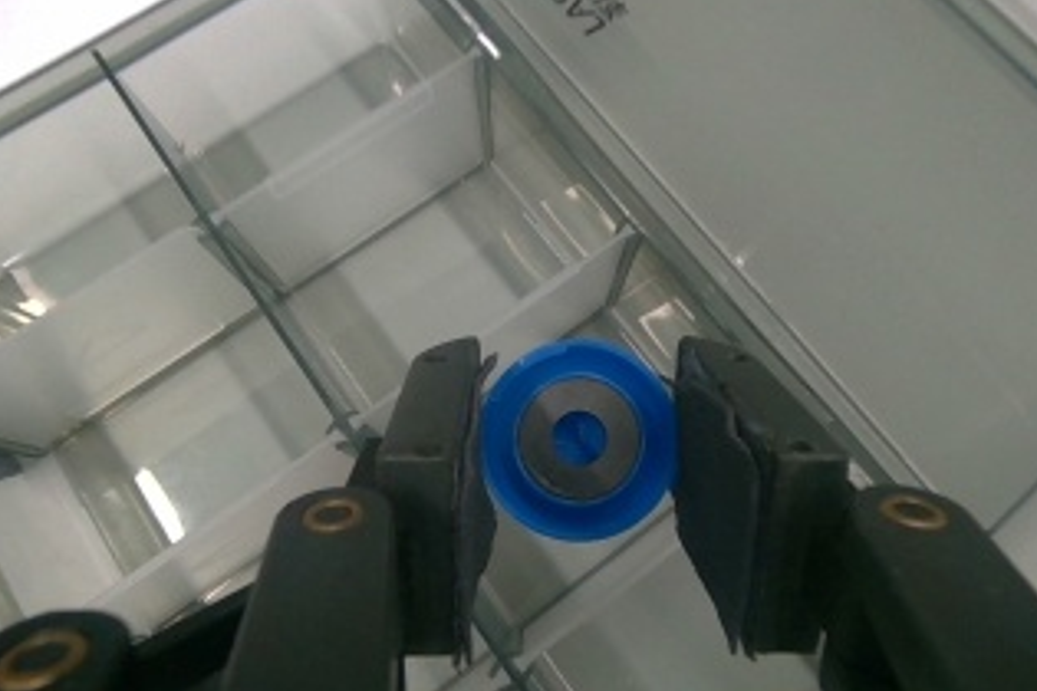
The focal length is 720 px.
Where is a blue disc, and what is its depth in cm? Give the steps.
Position in the image: (577, 409)
Edge pixels: (577, 340), (577, 541)
Span in pixels = 541 - 340 = 201 px
Physical span ≈ 2.5 cm
Distance from the camera = focal length × physical span / span in pixels = 720 × 2.5 / 201 = 9.0 cm
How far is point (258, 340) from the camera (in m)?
0.17
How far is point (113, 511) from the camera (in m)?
0.16
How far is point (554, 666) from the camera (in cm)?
14.9
